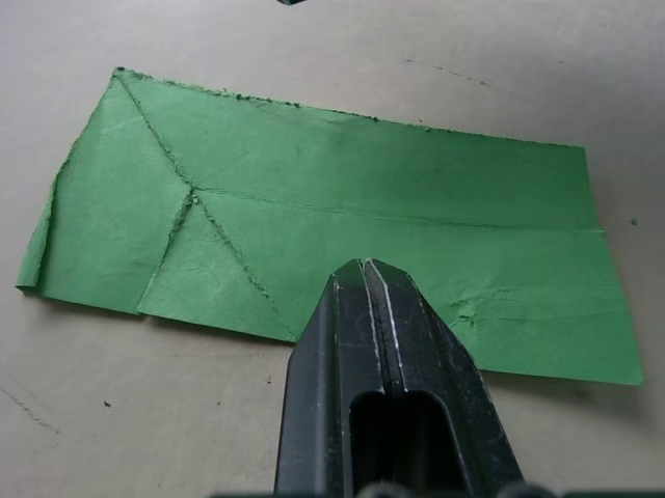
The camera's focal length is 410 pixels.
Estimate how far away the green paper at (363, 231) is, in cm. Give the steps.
Actual size ≈ 15.5 cm
Edge pixels: (55, 179), (617, 275)
Size in pixels = √((617 - 55)² + (275 - 179)²) = 570 px
Depth = focal length × actual size / size in pixels = 410 × 15.5 / 570 = 11.1 cm
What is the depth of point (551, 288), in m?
0.107
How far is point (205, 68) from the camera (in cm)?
13.6
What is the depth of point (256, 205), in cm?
11.5
